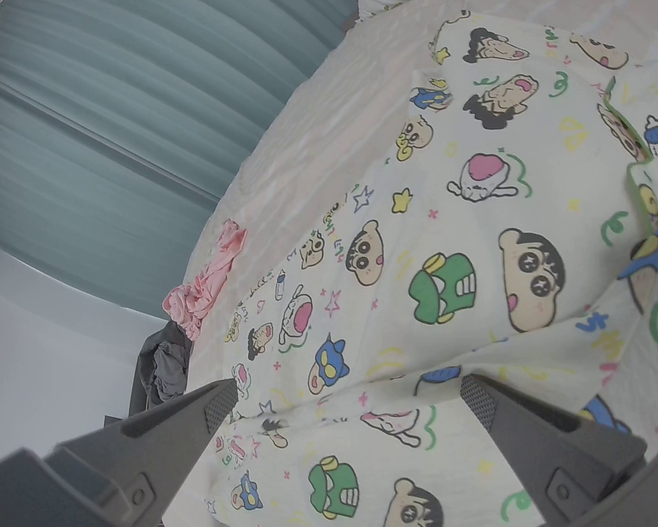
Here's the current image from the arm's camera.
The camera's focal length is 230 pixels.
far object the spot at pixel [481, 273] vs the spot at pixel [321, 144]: The spot at pixel [321, 144].
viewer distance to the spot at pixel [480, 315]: 11.2 cm.
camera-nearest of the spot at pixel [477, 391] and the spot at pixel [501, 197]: The spot at pixel [477, 391].
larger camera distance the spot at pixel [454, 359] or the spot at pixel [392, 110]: The spot at pixel [392, 110].
